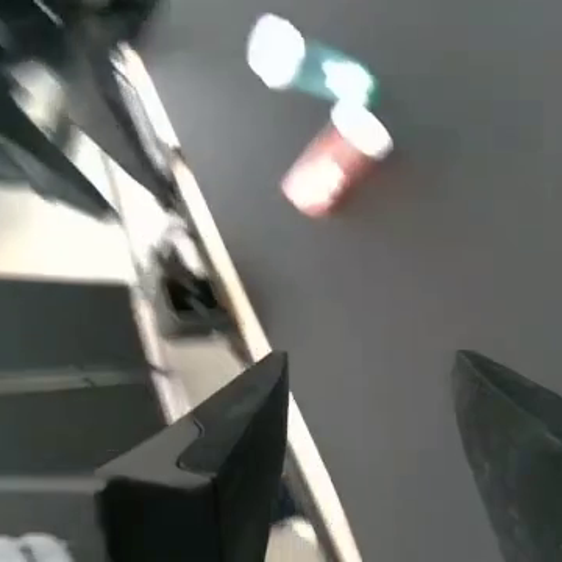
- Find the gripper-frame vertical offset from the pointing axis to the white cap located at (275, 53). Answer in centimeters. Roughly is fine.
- up by 7 cm
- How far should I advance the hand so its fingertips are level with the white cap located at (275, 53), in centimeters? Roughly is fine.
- 17 cm
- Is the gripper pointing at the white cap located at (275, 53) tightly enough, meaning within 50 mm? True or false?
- false
